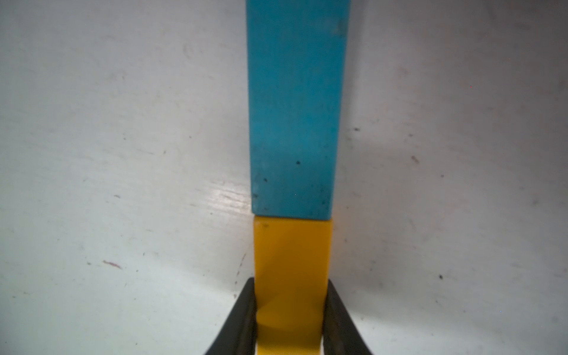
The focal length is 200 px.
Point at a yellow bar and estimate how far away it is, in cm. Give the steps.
Location: (293, 243)
Edge pixels: (254, 285), (327, 285)
Size in the image = 327 - 254 = 73 px
Actual size ~ 2.9 cm
Depth = focal length * actual size / size in the image = 200 * 2.9 / 73 = 7.9 cm
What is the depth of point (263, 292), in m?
0.08
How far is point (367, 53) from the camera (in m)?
0.07
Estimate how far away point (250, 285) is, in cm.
8.7
